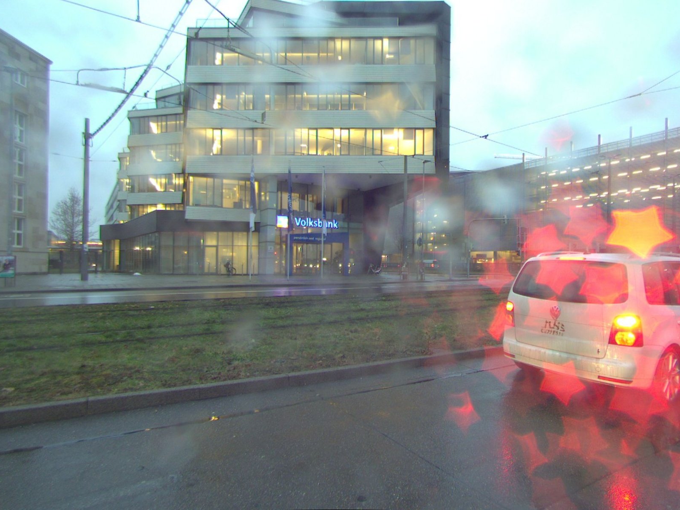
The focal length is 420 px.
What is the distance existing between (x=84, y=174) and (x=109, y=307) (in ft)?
53.3

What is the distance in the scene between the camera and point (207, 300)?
13.6 metres

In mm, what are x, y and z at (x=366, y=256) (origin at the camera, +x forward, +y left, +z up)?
(42672, -2730, -166)

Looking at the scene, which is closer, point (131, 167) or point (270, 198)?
point (270, 198)

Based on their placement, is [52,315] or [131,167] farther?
[131,167]

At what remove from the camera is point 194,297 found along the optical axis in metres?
13.9

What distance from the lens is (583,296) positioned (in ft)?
15.2

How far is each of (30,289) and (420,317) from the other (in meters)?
15.1

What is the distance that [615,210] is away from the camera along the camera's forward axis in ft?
250

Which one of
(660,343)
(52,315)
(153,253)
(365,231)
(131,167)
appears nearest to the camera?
(660,343)

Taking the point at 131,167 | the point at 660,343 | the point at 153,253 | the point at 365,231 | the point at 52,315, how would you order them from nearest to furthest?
the point at 660,343 < the point at 52,315 < the point at 153,253 < the point at 365,231 < the point at 131,167

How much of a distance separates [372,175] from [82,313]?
29.3 metres

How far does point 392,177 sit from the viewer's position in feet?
123

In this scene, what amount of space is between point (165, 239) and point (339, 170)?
17086 mm

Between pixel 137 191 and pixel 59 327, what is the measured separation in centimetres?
5142

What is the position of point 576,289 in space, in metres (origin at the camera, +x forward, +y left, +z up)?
(4.69, -2.65, -0.38)

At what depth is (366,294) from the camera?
16.3 meters

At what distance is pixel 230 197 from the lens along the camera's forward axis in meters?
40.6

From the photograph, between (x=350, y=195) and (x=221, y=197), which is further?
(x=350, y=195)

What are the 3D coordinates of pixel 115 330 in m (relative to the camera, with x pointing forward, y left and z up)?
(7.66, 4.11, -1.33)

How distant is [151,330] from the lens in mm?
7747

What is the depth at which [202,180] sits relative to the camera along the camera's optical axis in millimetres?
36029

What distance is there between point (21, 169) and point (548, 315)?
35.8 m
